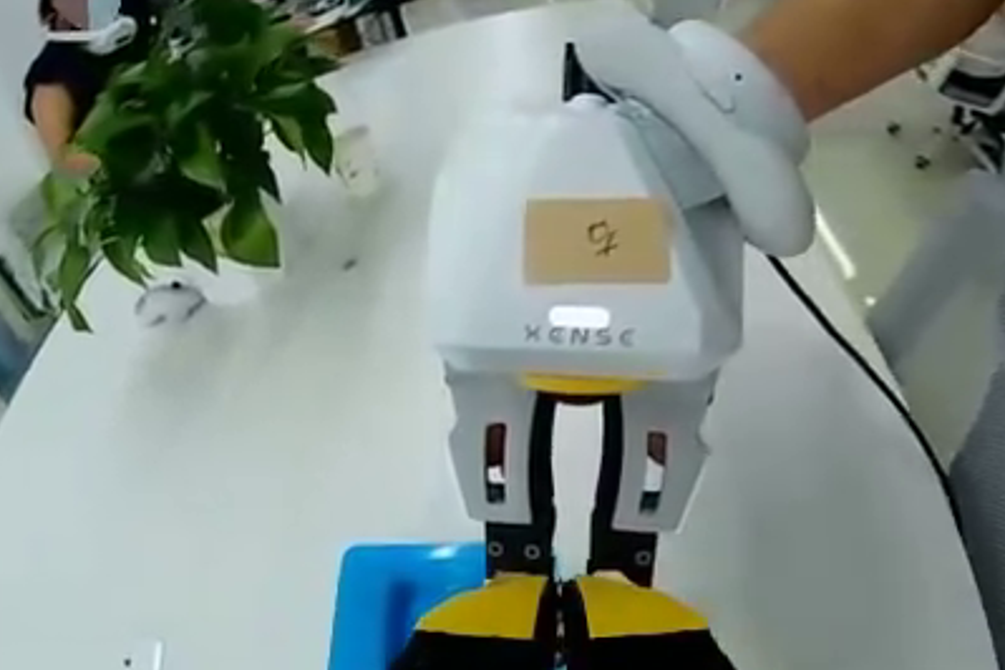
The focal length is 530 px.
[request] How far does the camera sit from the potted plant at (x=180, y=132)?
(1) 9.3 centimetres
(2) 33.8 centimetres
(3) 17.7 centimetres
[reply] (2)
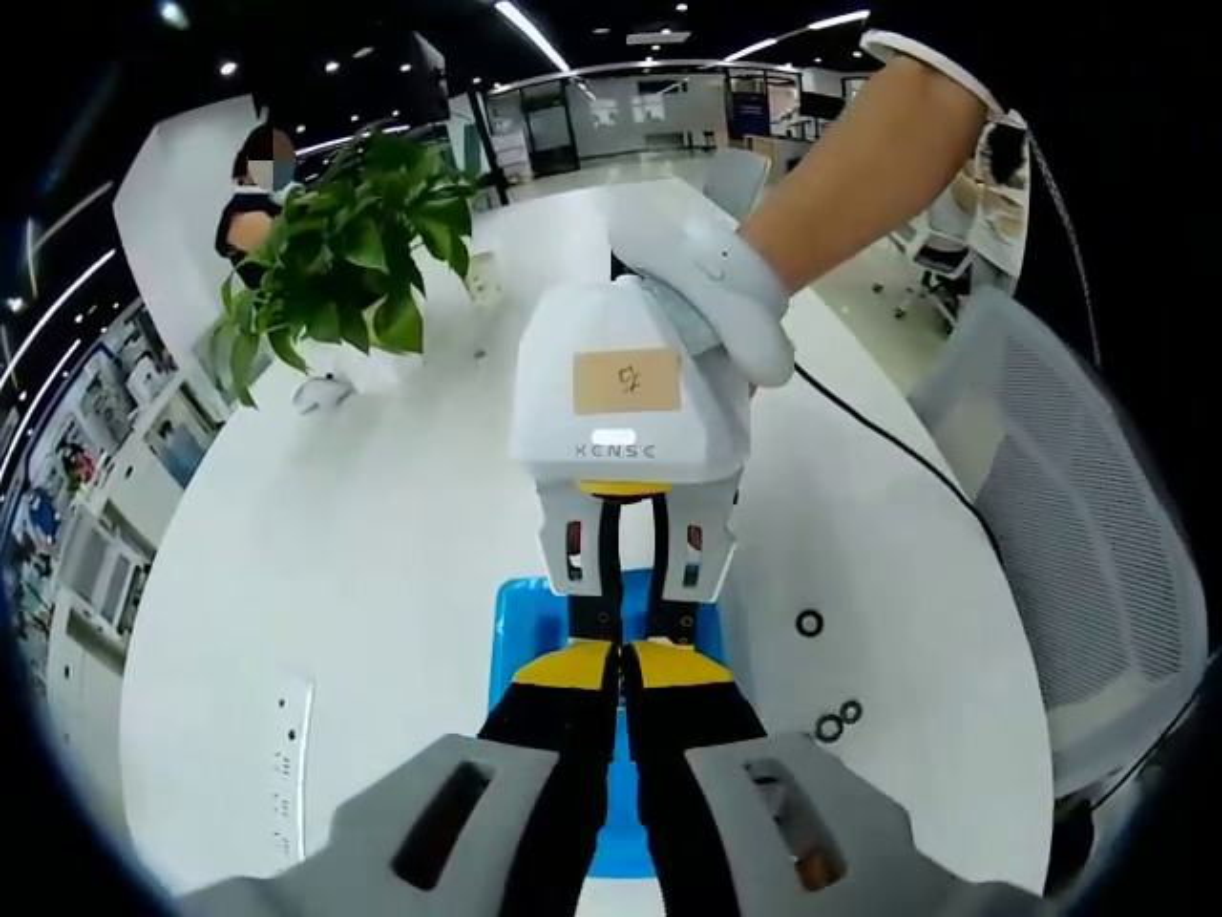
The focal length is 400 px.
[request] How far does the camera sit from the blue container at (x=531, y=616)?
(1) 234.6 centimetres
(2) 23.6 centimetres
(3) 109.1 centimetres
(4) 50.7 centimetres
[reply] (2)
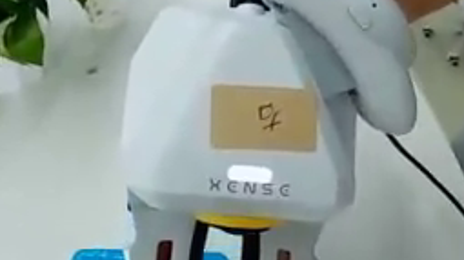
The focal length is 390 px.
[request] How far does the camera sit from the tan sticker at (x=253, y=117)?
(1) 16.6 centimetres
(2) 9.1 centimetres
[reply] (2)
